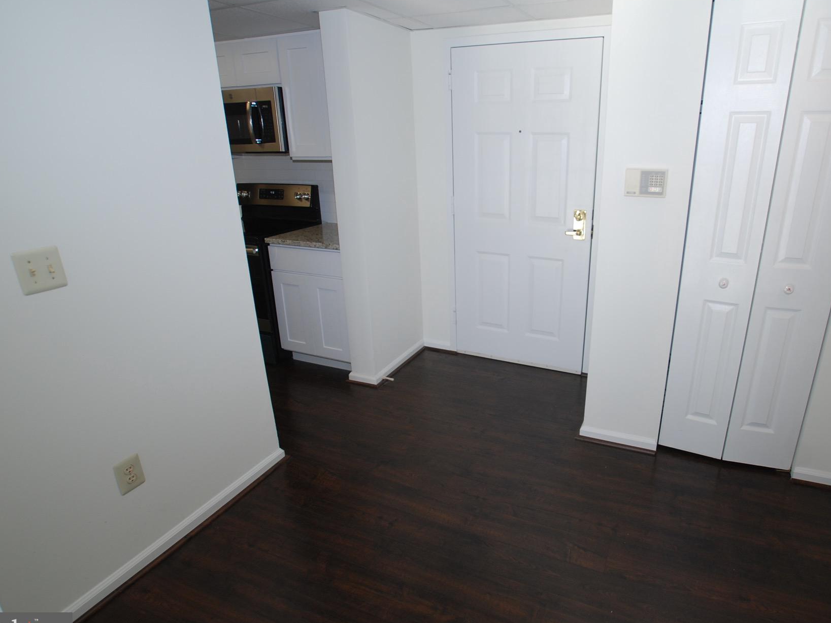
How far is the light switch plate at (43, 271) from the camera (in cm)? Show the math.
Edges: (17, 276), (63, 264)
True size: about 13.8 cm
Size in the image = sqrt((63 - 17)^2 + (276 - 264)^2) = 48 px
Focal length: about 460 px
Depth = focal length * true size / size in the image = 460 * 13.8 / 48 = 132.2 cm
